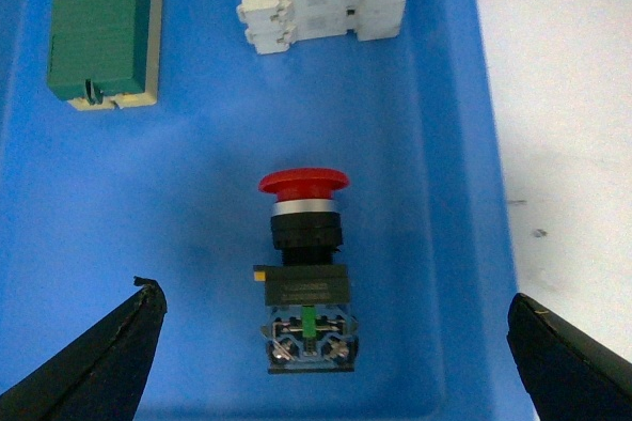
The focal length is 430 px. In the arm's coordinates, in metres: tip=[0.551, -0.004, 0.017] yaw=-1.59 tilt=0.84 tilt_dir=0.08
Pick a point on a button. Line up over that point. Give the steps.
Button: at (304, 269)
Where the gripper would land: (328, 305)
Gap right in the picture ≈ -0.009 m
Gap up in the picture ≈ 0.013 m
Picture right, in the arm's axes = (cos(yaw), sin(yaw)) = (cos(-1.59), sin(-1.59)) = (-0.019, -1.000)
Picture up, in the arm's axes = (-sin(yaw), cos(yaw)) = (1.000, -0.019)
Move = gap right * picture right + gap up * picture up = -0.009 * (-0.019, -1.000) + 0.013 * (1.000, -0.019) = (0.013, 0.009) m
Goal = tip + move = (0.551, -0.004) + (0.013, 0.009) = (0.564, 0.005) m
Distance to move = sqrt(0.013^2 + 0.009^2) = 0.016 m
Lined up already (within 0.02 m)? 0.016 < 0.02, so yes
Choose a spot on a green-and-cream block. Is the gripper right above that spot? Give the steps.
Green-and-cream block: at (104, 21)
Where the gripper would land: (328, 305)
Gap right in the picture ≈ -0.100 m
Gap up in the picture ≈ 0.125 m
Picture right, in the arm's axes = (cos(yaw), sin(yaw)) = (cos(-1.59), sin(-1.59)) = (-0.019, -1.000)
Picture up, in the arm's axes = (-sin(yaw), cos(yaw)) = (1.000, -0.019)
Move = gap right * picture right + gap up * picture up = -0.100 * (-0.019, -1.000) + 0.125 * (1.000, -0.019) = (0.127, 0.098) m
Goal = tip + move = (0.551, -0.004) + (0.127, 0.098) = (0.678, 0.094) m
Distance to move = sqrt(0.127^2 + 0.098^2) = 0.160 m
Lined up (within 0.02 m)? 0.160 >= 0.02, so no
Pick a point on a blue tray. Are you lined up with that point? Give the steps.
Blue tray: at (56, 236)
Where the gripper would land: (328, 305)
Gap right in the picture ≈ -0.132 m
Gap up in the picture ≈ 0.033 m
Picture right, in the arm's axes = (cos(yaw), sin(yaw)) = (cos(-1.59), sin(-1.59)) = (-0.019, -1.000)
Picture up, in the arm's axes = (-sin(yaw), cos(yaw)) = (1.000, -0.019)
Move = gap right * picture right + gap up * picture up = -0.132 * (-0.019, -1.000) + 0.033 * (1.000, -0.019) = (0.036, 0.131) m
Goal = tip + move = (0.551, -0.004) + (0.036, 0.131) = (0.587, 0.127) m
Distance to move = sqrt(0.036^2 + 0.131^2) = 0.136 m
Lined up (within 0.02 m)? 0.136 >= 0.02, so no
